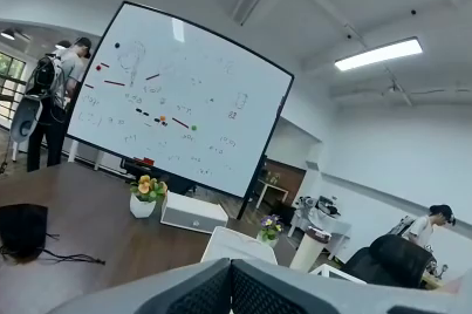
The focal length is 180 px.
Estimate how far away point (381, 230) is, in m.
2.182
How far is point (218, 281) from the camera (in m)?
0.086
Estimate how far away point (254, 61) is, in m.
0.957
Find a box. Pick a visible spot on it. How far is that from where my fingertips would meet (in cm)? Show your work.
Where the fingertips would meet: pixel (237, 255), depth ≈ 11.0 cm
Box: pixel (185, 213), depth ≈ 60.7 cm
Ahead = object depth − fingertip depth = 60.7 − 11.0 = 49.7 cm
Right of the fingertips ≈ -14.9 cm
Down from the fingertips ≈ 8.8 cm
Distance = √(ahead² + right² + down²) = √(49.7² + (-14.9)² + 8.8²) = 52.6 cm
